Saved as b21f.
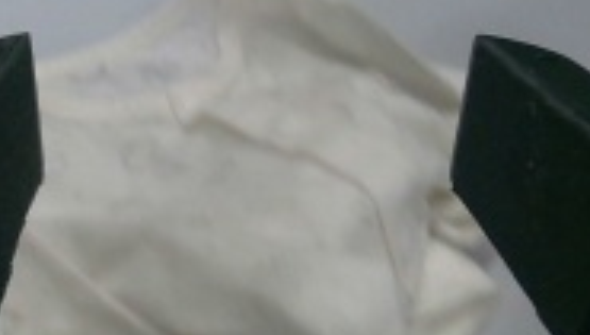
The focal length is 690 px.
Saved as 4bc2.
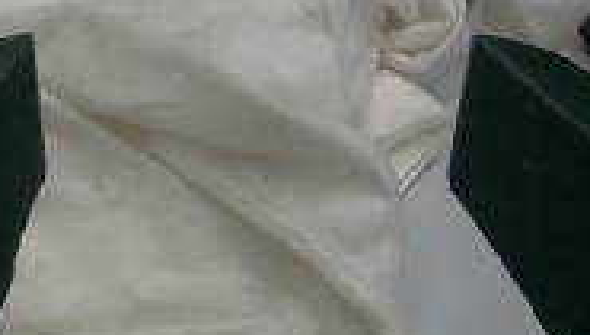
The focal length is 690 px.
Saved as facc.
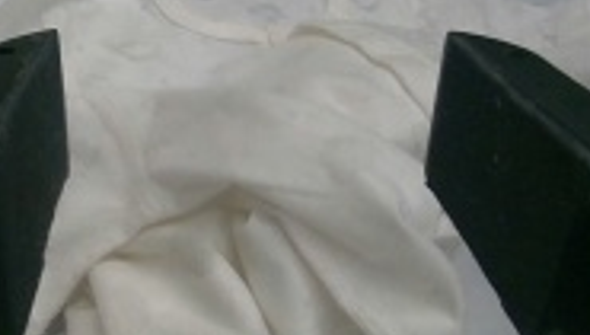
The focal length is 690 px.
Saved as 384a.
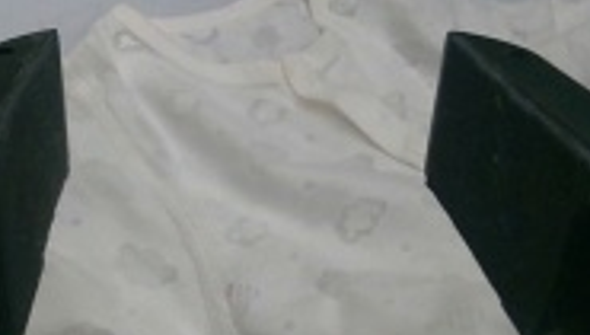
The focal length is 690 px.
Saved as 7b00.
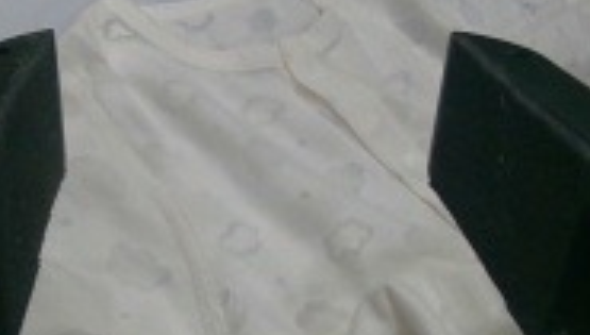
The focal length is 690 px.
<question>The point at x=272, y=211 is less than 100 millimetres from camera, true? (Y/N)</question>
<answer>N</answer>
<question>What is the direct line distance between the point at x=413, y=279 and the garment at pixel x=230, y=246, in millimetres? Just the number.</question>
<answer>67</answer>
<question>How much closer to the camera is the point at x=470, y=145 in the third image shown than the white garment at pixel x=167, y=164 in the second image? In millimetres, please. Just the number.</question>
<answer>72</answer>
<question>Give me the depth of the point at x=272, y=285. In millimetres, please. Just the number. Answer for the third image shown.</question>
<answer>198</answer>
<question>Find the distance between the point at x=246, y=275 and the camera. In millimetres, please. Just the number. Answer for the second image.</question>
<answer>182</answer>
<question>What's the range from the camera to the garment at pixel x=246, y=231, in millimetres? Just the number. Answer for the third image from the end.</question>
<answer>195</answer>
